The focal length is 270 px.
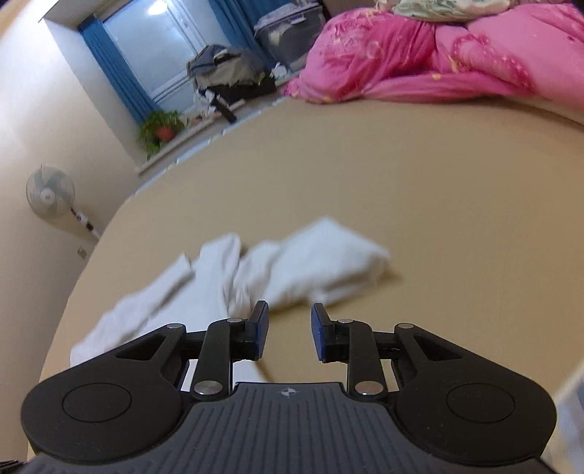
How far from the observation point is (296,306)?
1.137 feet

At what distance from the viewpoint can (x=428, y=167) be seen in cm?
43.3

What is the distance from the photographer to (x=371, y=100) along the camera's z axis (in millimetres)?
823

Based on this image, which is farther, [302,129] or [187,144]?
[187,144]

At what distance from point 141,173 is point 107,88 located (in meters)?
1.02

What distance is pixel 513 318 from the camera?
19.8cm

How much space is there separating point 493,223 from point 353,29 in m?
0.99

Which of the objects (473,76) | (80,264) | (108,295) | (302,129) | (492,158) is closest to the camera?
(492,158)

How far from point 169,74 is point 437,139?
2710mm

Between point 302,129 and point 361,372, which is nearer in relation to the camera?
point 361,372

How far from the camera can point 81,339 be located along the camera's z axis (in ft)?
1.80

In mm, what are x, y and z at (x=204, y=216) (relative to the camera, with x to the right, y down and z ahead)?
(-228, -76, 691)

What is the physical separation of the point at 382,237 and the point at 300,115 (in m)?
0.84

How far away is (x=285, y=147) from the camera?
2.656 ft

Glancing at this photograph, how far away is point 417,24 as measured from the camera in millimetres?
607

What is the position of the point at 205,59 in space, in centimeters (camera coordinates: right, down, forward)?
(-72.3, -154.8, 182.9)

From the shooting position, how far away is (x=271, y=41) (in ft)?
5.82

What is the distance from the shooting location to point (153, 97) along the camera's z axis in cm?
221.9

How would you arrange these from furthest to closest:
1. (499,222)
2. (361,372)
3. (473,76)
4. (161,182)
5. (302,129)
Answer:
(161,182) > (302,129) > (473,76) > (499,222) > (361,372)

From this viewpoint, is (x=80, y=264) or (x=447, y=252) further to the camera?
(x=80, y=264)

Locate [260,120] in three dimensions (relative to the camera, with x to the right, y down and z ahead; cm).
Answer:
(-15.8, -62.5, 127.5)

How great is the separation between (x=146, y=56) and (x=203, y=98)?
3.402ft

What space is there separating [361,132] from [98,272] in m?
1.00
